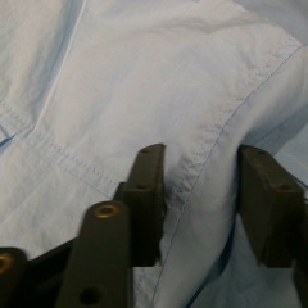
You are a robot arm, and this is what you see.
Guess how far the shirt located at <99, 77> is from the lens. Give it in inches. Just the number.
5.2
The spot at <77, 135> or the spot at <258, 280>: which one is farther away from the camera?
spot at <77, 135>
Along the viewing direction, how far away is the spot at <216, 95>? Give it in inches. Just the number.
3.8
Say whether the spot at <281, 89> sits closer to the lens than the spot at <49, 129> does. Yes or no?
Yes.
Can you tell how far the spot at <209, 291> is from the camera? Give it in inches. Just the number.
3.4
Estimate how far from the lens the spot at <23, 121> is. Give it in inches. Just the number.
5.1
